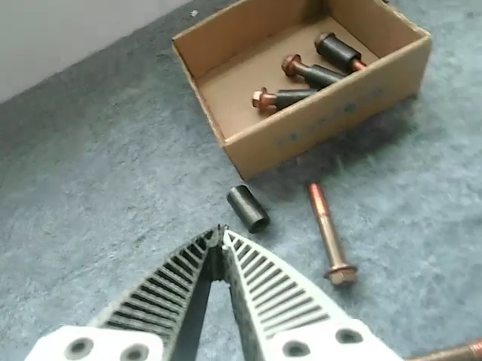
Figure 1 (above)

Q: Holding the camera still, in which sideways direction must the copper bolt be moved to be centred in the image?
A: left
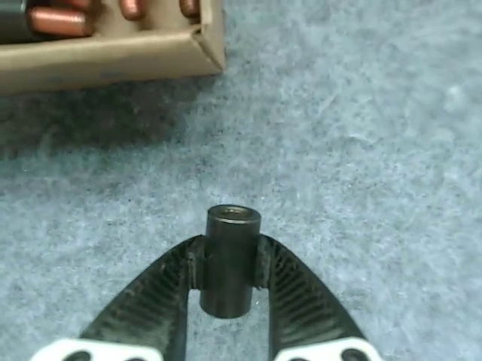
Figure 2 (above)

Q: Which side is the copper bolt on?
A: left
